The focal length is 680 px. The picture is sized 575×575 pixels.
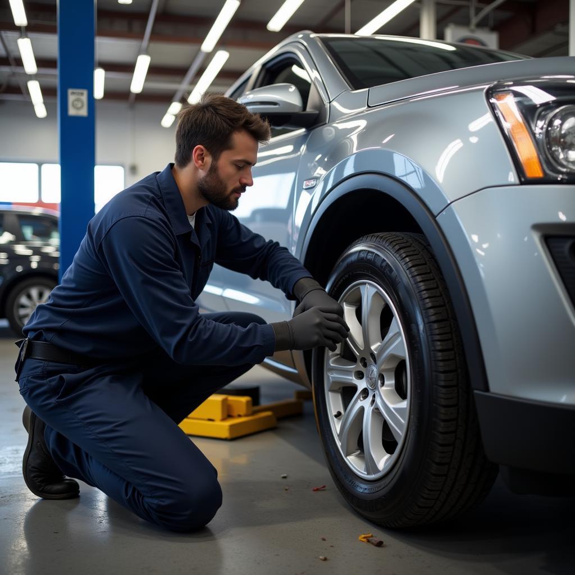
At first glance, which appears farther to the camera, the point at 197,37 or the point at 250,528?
the point at 197,37

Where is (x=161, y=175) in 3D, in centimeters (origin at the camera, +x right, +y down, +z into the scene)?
(-38, -34, 202)

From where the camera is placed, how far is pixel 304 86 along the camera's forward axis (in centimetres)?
279

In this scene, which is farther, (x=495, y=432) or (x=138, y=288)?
(x=138, y=288)

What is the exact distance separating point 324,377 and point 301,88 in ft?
4.54

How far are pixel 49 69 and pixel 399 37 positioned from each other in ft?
41.5

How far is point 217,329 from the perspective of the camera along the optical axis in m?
1.79

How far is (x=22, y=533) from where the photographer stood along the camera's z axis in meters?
1.76

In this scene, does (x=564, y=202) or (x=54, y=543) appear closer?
(x=564, y=202)

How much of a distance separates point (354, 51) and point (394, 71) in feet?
0.66

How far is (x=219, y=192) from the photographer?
1.98 m

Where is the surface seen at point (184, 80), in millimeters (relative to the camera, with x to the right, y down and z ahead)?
(-2261, -4552, 14820)

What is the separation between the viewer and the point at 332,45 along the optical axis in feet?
8.34

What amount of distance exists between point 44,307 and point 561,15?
32.6 feet

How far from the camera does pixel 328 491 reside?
2100 mm

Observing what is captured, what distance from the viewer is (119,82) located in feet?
51.4

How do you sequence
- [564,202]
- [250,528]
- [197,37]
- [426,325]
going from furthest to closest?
[197,37] → [250,528] → [426,325] → [564,202]

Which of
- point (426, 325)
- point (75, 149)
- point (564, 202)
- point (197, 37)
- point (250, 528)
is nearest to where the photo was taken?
point (564, 202)

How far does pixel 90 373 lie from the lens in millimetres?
1960

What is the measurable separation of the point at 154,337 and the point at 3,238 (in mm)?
5230

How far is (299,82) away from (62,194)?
1.63 m

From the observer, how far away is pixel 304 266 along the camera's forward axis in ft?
7.31

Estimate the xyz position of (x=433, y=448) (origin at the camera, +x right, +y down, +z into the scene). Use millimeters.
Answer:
(324, 357, 1494)
